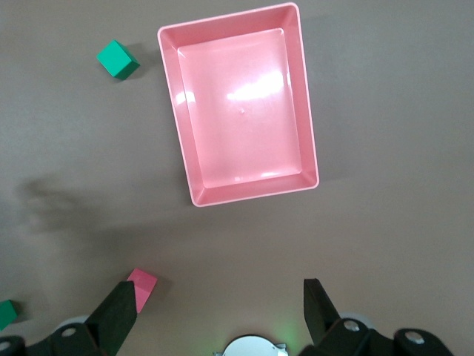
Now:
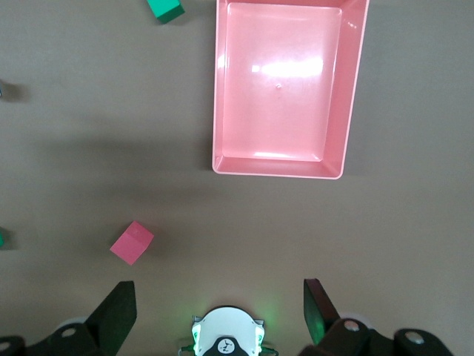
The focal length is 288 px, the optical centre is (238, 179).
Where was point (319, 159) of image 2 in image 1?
[298, 170]
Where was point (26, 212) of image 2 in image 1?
[33, 281]
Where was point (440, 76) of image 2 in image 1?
[394, 66]
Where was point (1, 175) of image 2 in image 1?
[4, 250]
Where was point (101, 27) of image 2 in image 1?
[69, 96]
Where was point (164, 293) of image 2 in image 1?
[179, 335]
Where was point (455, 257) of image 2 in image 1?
[464, 239]
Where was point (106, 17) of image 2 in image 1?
[71, 86]
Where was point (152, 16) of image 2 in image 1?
[110, 76]
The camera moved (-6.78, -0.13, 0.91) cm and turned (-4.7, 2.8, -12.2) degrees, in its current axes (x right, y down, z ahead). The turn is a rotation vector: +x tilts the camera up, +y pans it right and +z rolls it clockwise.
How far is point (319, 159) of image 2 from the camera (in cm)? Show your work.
Same point in image 1: (298, 170)
Lens distortion: small
With the camera's turn undone = (298, 170) rotated by (4.7, -2.8, 12.2) degrees = (287, 158)
Disparity in x = 287 - 319 = -32 px
Pixels from centre = 287 - 238 = 49 px
Depth = (focal length * move right - pixels from centre * move ahead) / disparity = (288 * (-6.78) - 49 * 0.91) / (-32) = (-1952.64 - 44.59) / (-32) = -1997.23 / (-32) = 62.4 cm
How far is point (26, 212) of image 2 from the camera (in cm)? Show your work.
Same point in image 1: (33, 281)
Lens distortion: small
With the camera's turn undone = (33, 281) rotated by (4.7, -2.8, 12.2) degrees = (0, 211)
Disparity in x = 0 - 26 = -26 px
Pixels from centre = 0 - 238 = -238 px
Depth = (focal length * move right - pixels from centre * move ahead) / disparity = (288 * (-6.78) - (-238) * 0.91) / (-26) = (-1952.64 - (-216.58)) / (-26) = -1736.06 / (-26) = 66.8 cm
